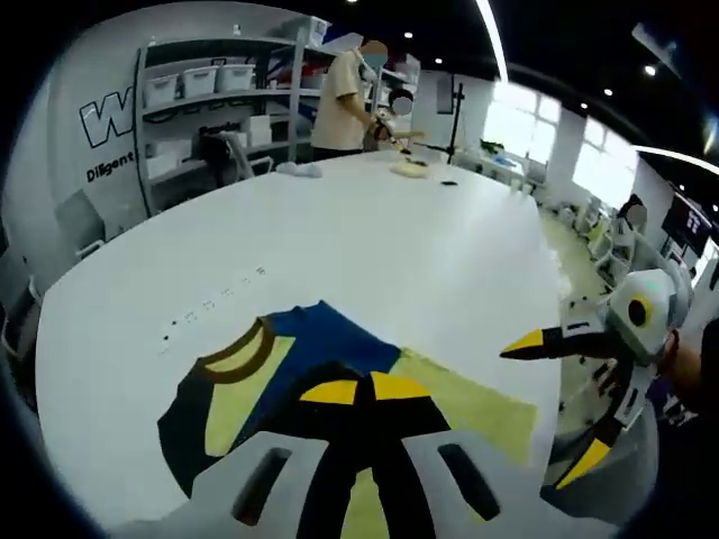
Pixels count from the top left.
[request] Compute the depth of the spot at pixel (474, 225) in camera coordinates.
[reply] Around 72.7 centimeters
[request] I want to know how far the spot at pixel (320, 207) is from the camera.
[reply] Around 69.1 centimeters
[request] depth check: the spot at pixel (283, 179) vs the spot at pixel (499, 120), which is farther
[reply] The spot at pixel (499, 120)
